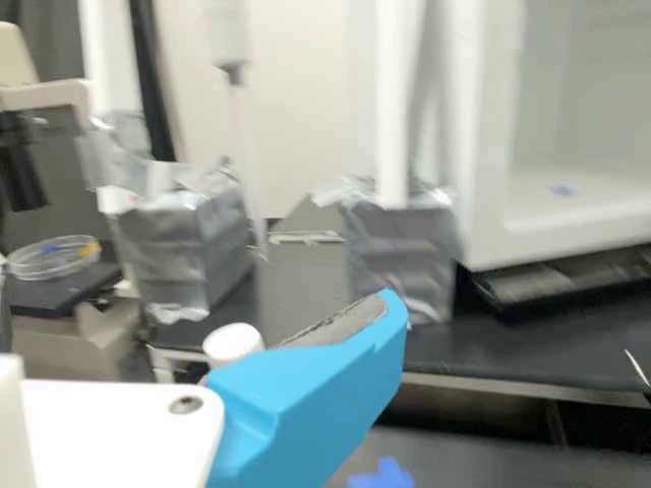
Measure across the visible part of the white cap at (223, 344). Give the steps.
Physical size ≈ 4.1 cm
Opposite edges: (204, 352), (258, 331)
Apparent size = sqrt((258 - 204)^2 + (352 - 331)^2) = 58 px
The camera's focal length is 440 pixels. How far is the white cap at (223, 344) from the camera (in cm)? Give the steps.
Distance = focal length * physical size / apparent size = 440 * 4.1 / 58 = 31.1 cm
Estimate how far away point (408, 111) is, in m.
0.342
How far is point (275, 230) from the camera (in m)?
0.670
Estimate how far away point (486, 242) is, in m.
0.395
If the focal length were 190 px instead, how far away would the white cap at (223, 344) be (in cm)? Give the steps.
Distance = focal length * physical size / apparent size = 190 * 4.1 / 58 = 13.4 cm
